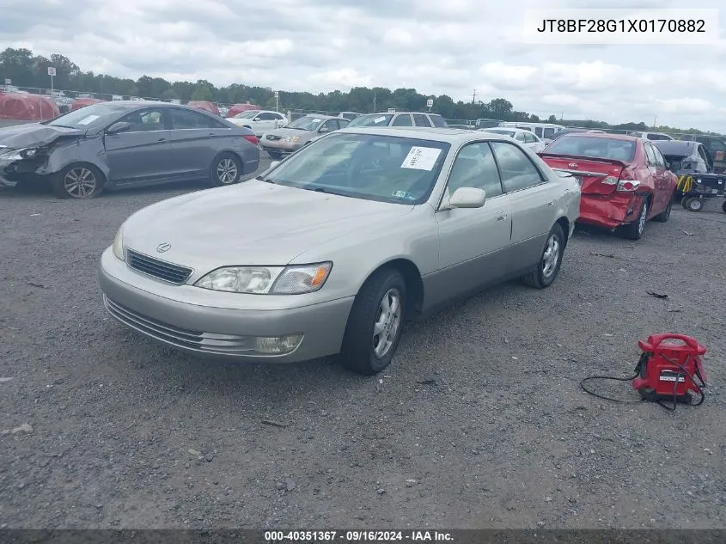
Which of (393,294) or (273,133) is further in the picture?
(273,133)

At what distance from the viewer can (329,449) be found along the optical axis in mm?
3393

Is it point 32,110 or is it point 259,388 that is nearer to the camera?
point 259,388

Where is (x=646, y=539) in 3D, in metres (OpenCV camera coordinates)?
(1.24, 1.17, 2.85)

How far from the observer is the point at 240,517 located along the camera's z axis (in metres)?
2.82

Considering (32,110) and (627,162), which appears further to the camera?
(32,110)

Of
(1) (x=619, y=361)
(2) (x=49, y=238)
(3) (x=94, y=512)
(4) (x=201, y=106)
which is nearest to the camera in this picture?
(3) (x=94, y=512)

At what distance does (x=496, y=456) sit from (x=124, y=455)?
1.89 metres

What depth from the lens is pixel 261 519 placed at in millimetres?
2814

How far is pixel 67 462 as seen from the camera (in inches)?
122

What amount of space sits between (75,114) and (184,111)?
1720 mm

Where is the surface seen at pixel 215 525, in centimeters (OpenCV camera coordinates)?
(-63, 107, 276)

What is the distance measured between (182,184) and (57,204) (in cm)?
299

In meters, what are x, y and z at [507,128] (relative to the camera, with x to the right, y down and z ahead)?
(5.17, -5.14, 23.33)

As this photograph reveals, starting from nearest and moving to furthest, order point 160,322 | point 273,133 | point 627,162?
point 160,322
point 627,162
point 273,133

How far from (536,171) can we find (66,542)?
16.6 feet

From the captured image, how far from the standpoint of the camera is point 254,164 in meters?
12.4

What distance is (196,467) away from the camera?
10.3 ft

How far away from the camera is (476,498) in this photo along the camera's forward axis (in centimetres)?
306

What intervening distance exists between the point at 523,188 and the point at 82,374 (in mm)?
3908

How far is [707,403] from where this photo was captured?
4.20 m

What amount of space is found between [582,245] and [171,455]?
282 inches

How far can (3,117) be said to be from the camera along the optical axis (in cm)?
2628
